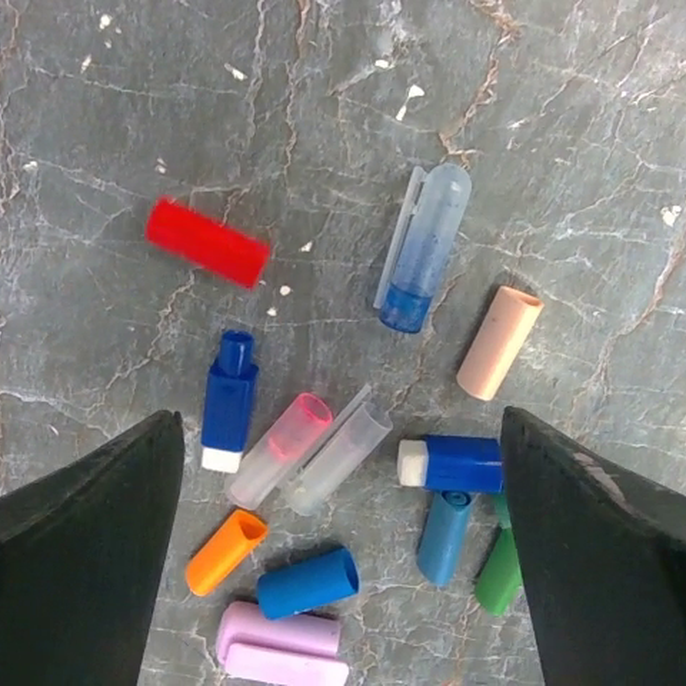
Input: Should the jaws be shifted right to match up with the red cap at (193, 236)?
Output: no
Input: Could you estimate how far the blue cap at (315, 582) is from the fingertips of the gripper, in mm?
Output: 74 mm
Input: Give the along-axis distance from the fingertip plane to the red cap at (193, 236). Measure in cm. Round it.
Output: 4 cm
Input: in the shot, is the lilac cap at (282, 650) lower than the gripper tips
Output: yes
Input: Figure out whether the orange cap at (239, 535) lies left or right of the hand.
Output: left
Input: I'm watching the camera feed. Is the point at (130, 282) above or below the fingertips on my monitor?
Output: above
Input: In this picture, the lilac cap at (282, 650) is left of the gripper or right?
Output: left
